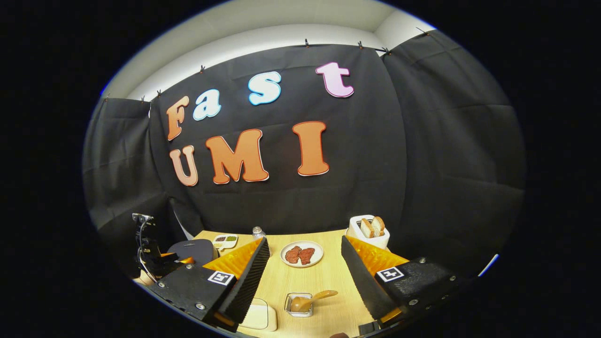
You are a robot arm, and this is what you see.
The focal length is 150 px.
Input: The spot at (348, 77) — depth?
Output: About 0.692 metres
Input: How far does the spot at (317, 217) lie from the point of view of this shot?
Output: About 0.848 metres
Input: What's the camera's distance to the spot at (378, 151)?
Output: About 0.775 metres
